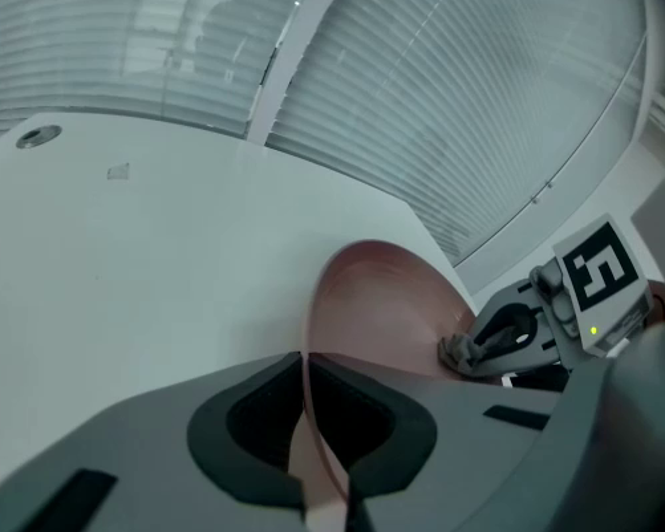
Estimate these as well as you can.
Between pixel 228,120 and pixel 244,200, which is further from where the shot was taken? pixel 228,120
Tell me the distance between pixel 158,230 and pixel 246,203. (Unit: inches) A rough figure will do. Leave out the unit. 3
distance from camera to pixel 141,348, in inches? A rough figure will do. Leave out the unit. 3
Calculate the distance from pixel 368,292 to pixel 244,200. (Unit: inches) A rough figure will do. Leave out the unit. 6
What's the distance to pixel 246,203 from the camera position, in inches? A rough figure will do. Leave out the unit. 7
What depth would a depth sensor at the camera report for pixel 384,125, in inches? A rough figure will do. Leave out the unit. 13
Work out how far pixel 368,292 is from the camera's viewpoint. (Unit: inches) A rough figure will do. Leave out the unit. 8
how far is it pixel 141,348 to pixel 384,125
(Unit: inches) A rough figure will do. Leave out the unit. 18
